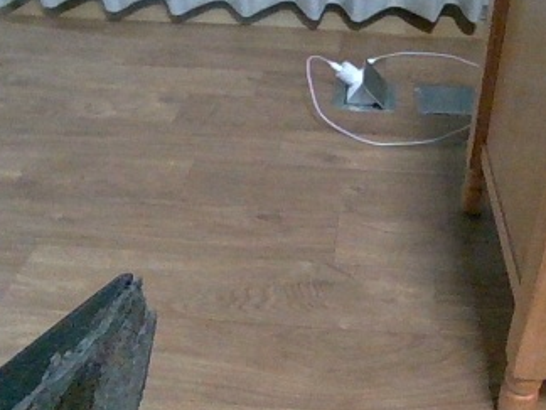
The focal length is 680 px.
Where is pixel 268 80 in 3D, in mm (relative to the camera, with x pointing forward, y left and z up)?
(1338, 7, 249)

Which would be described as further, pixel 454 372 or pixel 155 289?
pixel 155 289

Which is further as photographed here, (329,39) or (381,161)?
(329,39)

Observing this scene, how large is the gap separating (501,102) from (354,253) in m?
0.291

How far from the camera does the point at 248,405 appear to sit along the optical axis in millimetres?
733

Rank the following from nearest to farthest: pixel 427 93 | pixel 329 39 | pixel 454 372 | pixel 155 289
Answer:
pixel 454 372 → pixel 155 289 → pixel 427 93 → pixel 329 39

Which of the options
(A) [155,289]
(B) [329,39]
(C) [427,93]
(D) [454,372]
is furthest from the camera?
(B) [329,39]

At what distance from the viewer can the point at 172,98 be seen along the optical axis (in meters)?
1.276

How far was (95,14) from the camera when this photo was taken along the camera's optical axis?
1616 mm

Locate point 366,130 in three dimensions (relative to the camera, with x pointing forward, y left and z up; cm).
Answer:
(117.5, -16.6, 13.1)

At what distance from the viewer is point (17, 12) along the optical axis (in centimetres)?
162.4

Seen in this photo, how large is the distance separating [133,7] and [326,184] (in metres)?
0.817

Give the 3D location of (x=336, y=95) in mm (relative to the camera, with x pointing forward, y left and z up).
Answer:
(1282, -123, 211)

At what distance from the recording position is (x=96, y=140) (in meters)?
1.164

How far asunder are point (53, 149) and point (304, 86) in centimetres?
47.1

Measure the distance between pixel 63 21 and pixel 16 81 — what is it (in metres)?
0.314

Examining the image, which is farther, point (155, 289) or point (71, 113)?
point (71, 113)

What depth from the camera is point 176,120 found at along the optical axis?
3.977 ft

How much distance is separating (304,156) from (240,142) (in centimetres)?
11.6

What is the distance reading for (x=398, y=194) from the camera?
1.024 meters

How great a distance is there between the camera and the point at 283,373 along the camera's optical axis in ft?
2.514

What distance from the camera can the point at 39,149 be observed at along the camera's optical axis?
114.4 centimetres

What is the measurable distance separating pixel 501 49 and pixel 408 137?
0.382 metres
